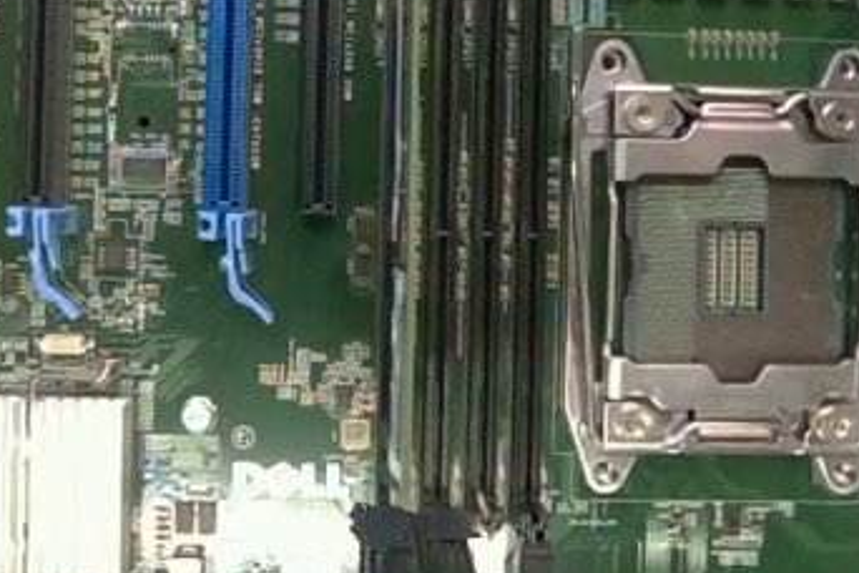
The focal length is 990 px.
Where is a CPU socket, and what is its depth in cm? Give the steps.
Position in the image: (732, 262)
Endpoints: (739, 89), (739, 453)
Size in the image = 453 - 89 = 364 px
Actual size ~ 8.3 cm
Distance = focal length * actual size / size in the image = 990 * 8.3 / 364 = 22.6 cm
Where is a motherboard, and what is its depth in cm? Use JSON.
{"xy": [493, 66], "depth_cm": 22.8}
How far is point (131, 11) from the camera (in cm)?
22.7
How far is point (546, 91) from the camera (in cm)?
22.7
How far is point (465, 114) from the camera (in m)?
0.227
